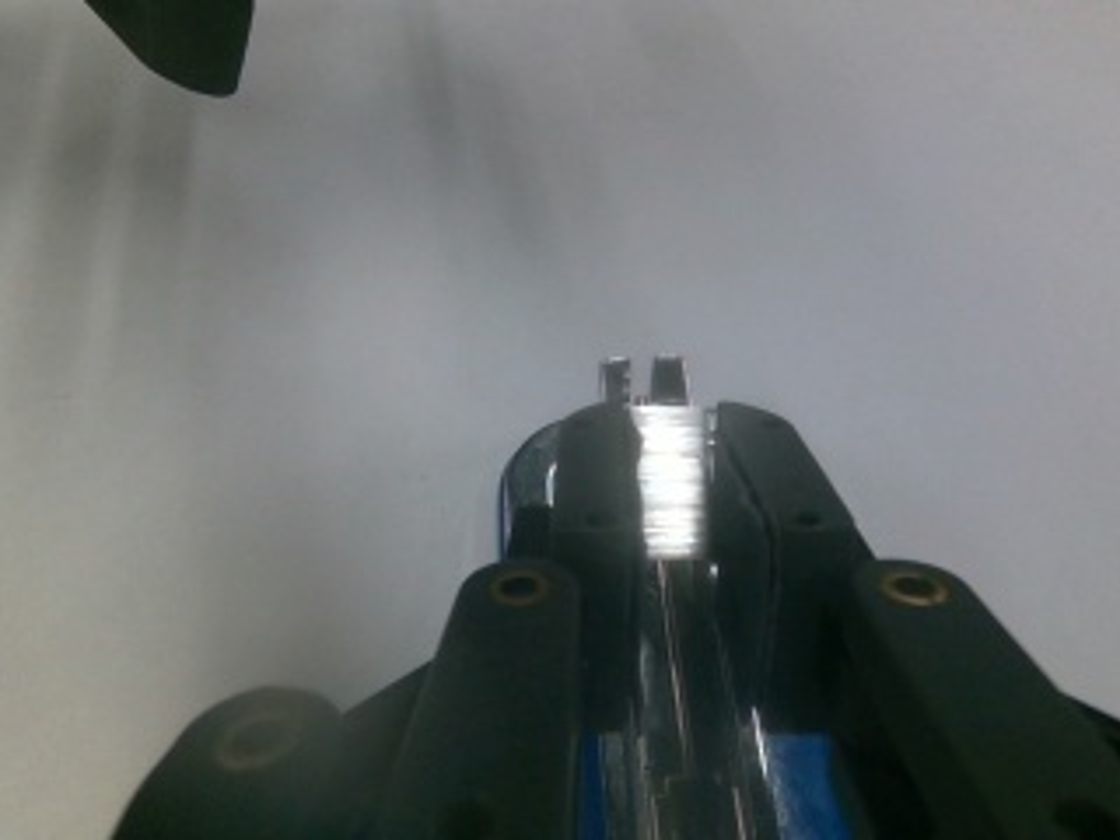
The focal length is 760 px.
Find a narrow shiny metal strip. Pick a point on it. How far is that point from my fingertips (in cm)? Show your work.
Where the fingertips would meet: pixel (660, 477), depth ≈ 11.2 cm
Narrow shiny metal strip: pixel (670, 481), depth ≈ 9.5 cm
Ahead = object depth - fingertip depth = 9.5 - 11.2 = -1.7 cm
Right of the fingertips ≈ 0.0 cm
Down from the fingertips ≈ -0.1 cm
Distance = sqrt(ahead^2 + right^2 + down^2) = sqrt((-1.7)^2 + 0.0^2 + (-0.1)^2) = 1.7 cm
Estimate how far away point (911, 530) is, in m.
0.15
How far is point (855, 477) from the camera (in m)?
0.16
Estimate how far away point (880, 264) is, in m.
0.19
